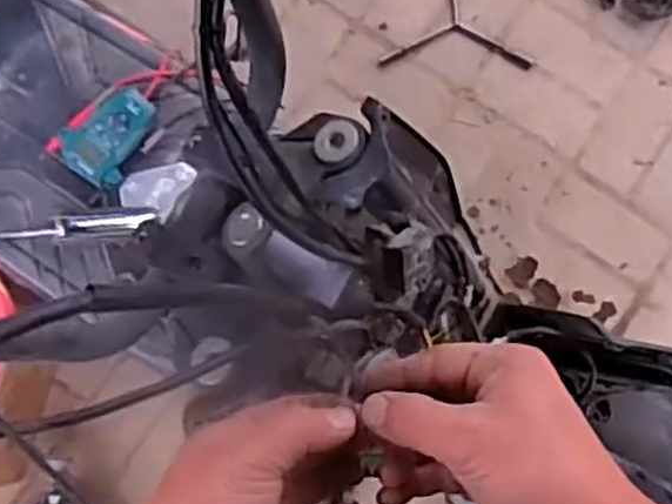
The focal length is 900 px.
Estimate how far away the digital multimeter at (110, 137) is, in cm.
105.0
